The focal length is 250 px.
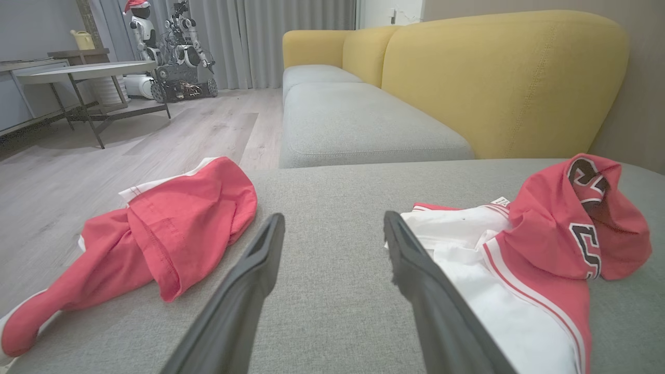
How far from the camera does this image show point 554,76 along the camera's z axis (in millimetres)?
588

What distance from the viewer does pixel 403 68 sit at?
1287 mm

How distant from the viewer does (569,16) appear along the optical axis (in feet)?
1.85

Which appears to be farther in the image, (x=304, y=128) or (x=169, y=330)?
(x=304, y=128)

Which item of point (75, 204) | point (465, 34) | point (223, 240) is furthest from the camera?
point (75, 204)

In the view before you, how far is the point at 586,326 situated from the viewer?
19.8 cm

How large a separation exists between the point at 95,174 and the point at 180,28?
91.24 inches

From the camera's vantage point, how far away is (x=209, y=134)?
71.78 inches

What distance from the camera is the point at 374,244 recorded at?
0.30 meters

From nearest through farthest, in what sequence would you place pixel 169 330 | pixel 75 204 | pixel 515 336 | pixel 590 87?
pixel 515 336 < pixel 169 330 < pixel 590 87 < pixel 75 204

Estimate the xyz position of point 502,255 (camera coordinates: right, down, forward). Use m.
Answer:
(0.173, 0.059, 0.256)

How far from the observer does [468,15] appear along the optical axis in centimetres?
123.4

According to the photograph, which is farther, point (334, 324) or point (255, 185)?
point (255, 185)

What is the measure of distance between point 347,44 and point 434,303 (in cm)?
276.4

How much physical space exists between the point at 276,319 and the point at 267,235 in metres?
0.17

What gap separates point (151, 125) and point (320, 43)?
1777 millimetres

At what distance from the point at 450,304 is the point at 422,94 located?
1.21 meters

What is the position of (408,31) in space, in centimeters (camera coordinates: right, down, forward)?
(38.0, -84.2, 126.6)

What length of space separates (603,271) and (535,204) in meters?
0.12

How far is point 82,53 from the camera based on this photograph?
2.01 m

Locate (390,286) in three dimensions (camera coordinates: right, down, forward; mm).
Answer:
(58, 90, 256)

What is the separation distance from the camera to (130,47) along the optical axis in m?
3.02

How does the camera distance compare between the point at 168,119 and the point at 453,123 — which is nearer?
the point at 453,123
